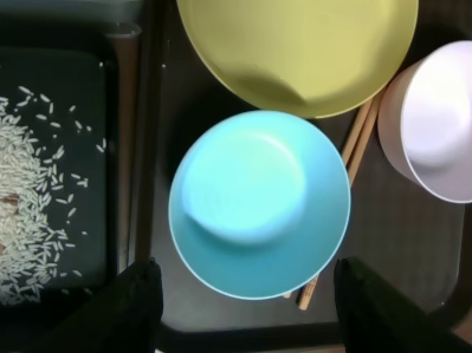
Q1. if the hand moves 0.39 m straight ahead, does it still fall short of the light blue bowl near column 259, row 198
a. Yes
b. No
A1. b.

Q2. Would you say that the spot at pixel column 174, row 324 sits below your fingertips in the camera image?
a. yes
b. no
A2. a.

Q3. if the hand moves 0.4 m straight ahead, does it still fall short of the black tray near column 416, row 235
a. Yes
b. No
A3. b.

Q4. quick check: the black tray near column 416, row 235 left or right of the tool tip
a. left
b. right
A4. b.

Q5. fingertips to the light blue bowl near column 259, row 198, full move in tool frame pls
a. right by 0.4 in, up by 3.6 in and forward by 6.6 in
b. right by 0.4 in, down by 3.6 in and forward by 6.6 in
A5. b.

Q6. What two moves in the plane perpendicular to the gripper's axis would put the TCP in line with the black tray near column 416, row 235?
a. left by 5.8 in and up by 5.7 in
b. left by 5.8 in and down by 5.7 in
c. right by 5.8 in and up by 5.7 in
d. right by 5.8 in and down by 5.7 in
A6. d.

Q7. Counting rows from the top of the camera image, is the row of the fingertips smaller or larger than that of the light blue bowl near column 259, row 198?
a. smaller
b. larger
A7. b.

